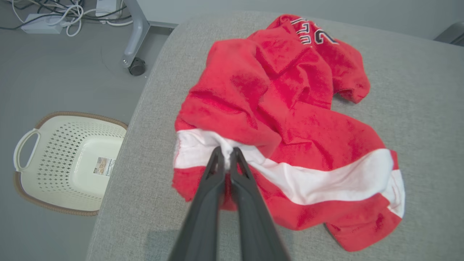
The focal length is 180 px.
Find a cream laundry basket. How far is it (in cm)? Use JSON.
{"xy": [69, 163], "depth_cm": 55.4}
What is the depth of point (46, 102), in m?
0.676
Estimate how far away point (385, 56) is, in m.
0.229
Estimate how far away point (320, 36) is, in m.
0.193
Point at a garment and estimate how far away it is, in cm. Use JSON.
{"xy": [282, 119], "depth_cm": 15.4}
